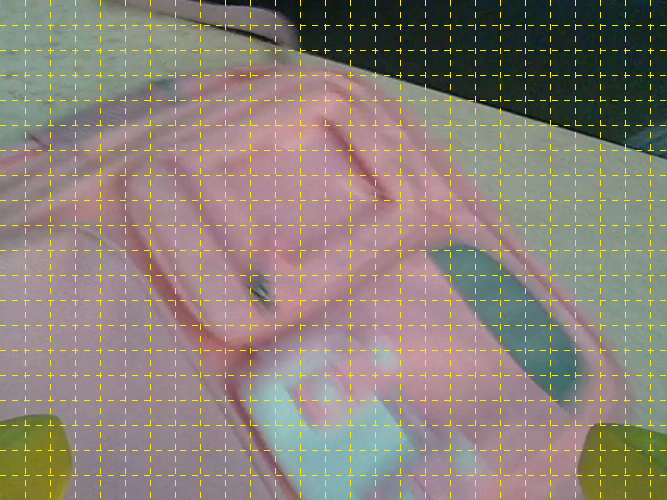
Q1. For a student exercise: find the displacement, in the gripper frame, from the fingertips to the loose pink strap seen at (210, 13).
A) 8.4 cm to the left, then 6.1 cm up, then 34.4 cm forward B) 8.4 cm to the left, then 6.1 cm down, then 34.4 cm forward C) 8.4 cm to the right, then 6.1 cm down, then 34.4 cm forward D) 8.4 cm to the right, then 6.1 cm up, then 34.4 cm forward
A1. A)

